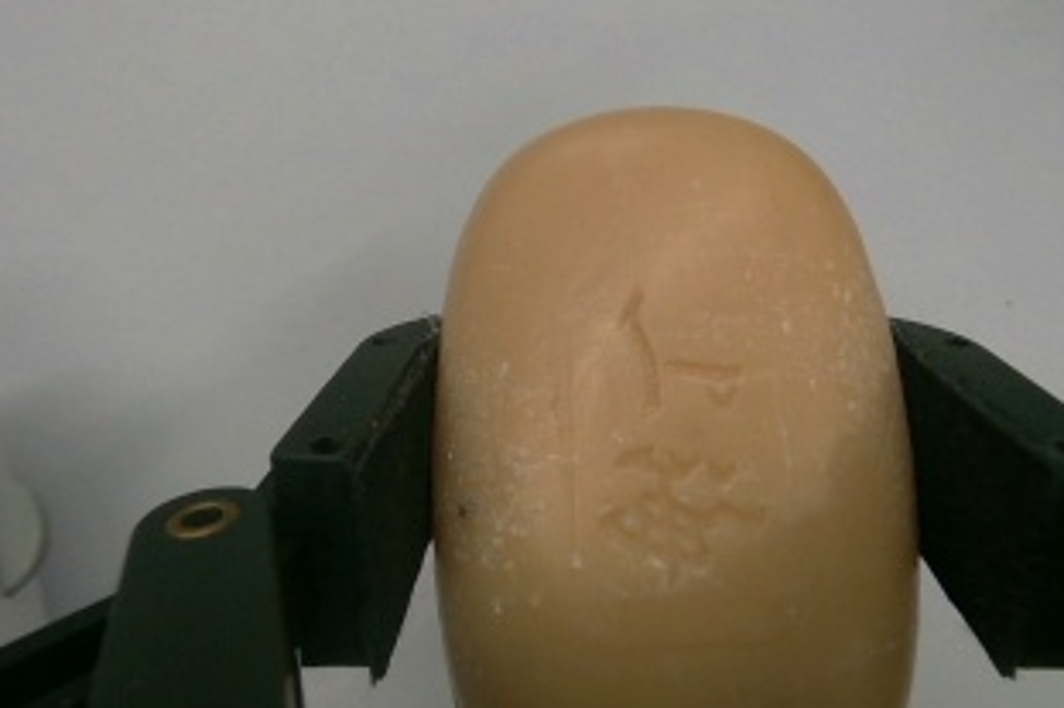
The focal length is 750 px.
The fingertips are 0.068 m off the table.
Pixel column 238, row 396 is 0.000 m above the table.
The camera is 0.173 m above the table.
